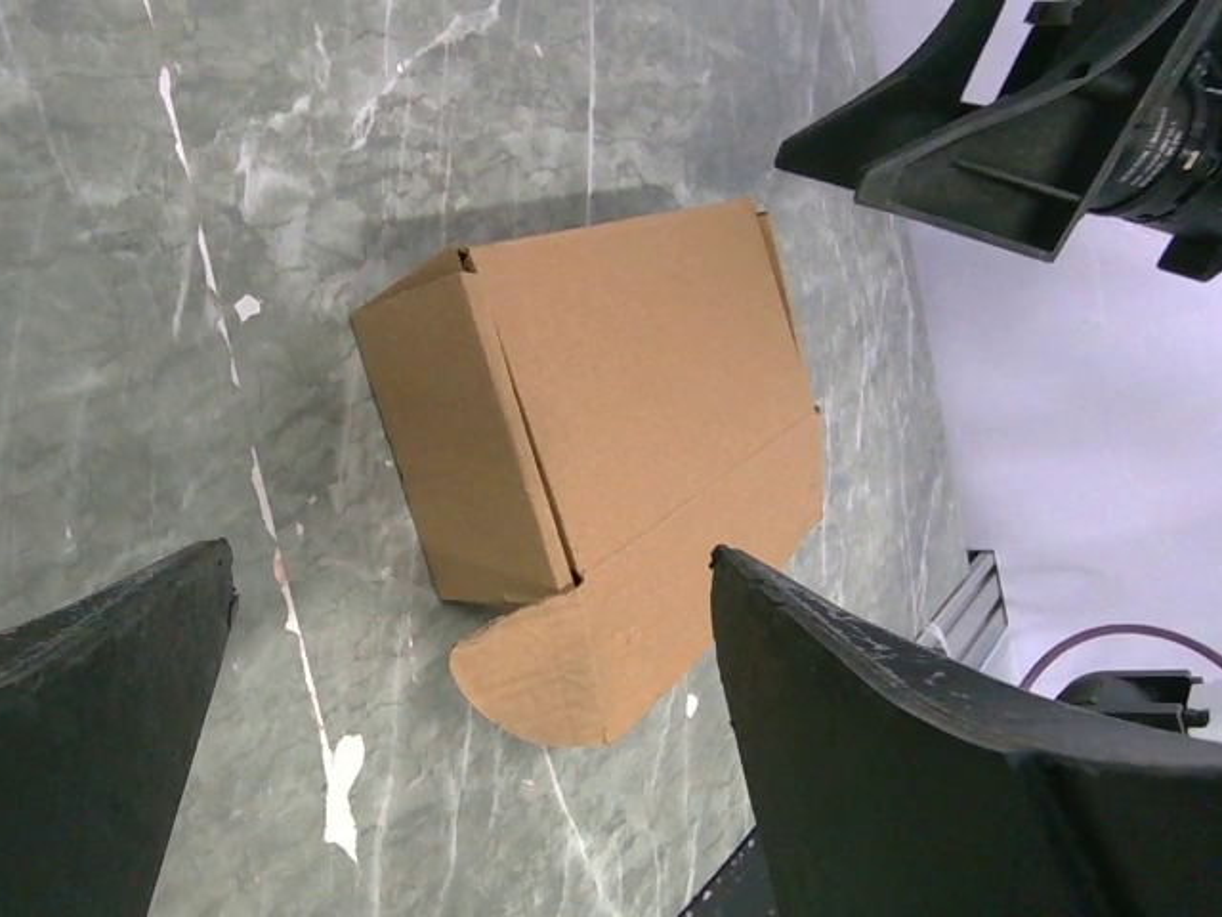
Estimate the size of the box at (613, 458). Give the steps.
Actual size: about 13.9 cm
Opposite edges: (550, 235), (677, 681)
Apparent size = sqrt((677 - 550)^2 + (681 - 235)^2) = 464 px
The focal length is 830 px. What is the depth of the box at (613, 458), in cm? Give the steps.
Distance = focal length * actual size / apparent size = 830 * 13.9 / 464 = 24.9 cm
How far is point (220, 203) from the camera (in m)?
0.216
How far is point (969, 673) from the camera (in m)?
0.089
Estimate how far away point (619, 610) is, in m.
0.232
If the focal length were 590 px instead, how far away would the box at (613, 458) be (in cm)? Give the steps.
Distance = focal length * actual size / apparent size = 590 * 13.9 / 464 = 17.7 cm
